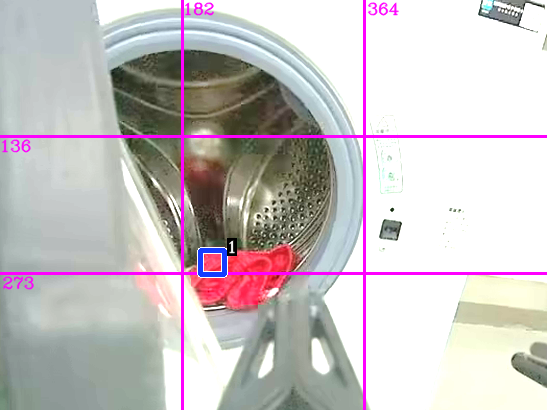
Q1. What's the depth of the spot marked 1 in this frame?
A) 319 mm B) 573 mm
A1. B

